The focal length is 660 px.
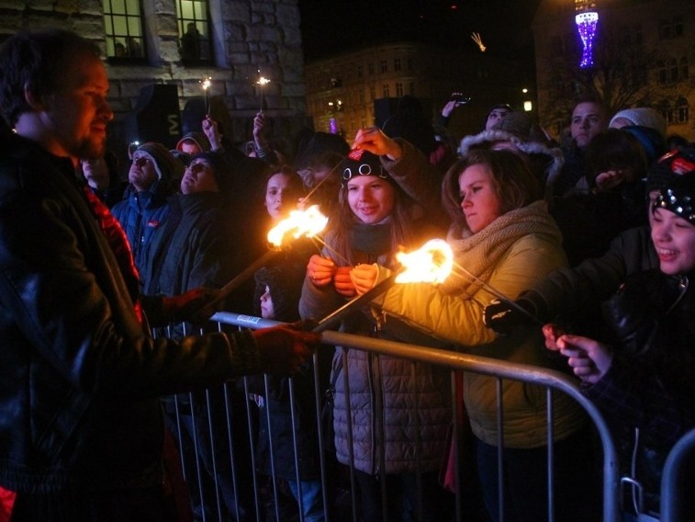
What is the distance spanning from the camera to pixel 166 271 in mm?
4838

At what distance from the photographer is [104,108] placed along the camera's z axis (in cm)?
241

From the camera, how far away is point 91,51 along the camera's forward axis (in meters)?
2.34

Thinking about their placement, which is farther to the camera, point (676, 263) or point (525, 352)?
point (525, 352)

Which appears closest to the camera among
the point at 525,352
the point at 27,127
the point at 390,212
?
the point at 27,127

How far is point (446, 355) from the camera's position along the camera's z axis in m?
2.68

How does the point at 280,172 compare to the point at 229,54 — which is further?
the point at 229,54

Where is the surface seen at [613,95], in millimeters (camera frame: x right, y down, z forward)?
(21771, -13559, 54766)

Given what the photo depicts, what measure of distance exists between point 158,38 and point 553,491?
1079cm

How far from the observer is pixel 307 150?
286 inches

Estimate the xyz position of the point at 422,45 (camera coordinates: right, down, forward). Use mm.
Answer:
(8862, -25389, 78413)

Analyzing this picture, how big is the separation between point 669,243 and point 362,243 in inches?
65.8

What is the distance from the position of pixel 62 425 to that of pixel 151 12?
420 inches

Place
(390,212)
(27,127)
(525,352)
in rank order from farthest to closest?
(390,212) > (525,352) > (27,127)

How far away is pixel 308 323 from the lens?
2433mm

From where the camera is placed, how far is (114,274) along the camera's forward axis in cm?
227

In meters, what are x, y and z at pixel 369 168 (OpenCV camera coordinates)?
(0.12, -0.52, 3.76)

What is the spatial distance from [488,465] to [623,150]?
1959 mm

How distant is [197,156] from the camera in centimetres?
563

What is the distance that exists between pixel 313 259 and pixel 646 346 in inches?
58.4

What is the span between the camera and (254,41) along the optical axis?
1239 centimetres

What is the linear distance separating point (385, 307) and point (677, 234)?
3.92ft

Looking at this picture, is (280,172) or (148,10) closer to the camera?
(280,172)
